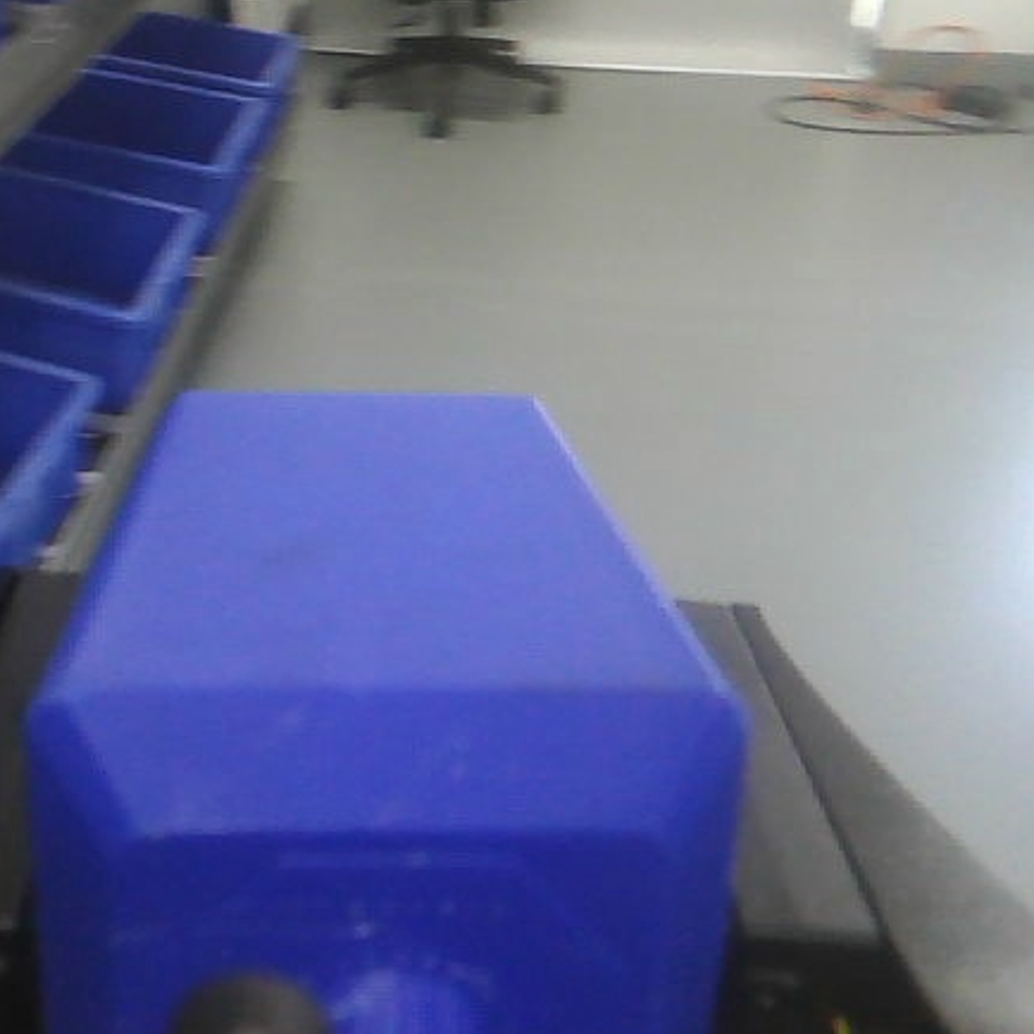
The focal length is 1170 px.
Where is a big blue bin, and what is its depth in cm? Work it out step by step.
Location: (387, 742)
Edge pixels: (29, 717), (742, 717)
Size in pixels = 742 - 29 = 713 px
Physical size ≈ 4.3 cm
Depth = focal length · physical size / size in pixels = 1170 · 4.3 / 713 = 7.1 cm
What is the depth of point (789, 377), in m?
2.041
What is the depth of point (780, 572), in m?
1.623
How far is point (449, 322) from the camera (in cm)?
222.2
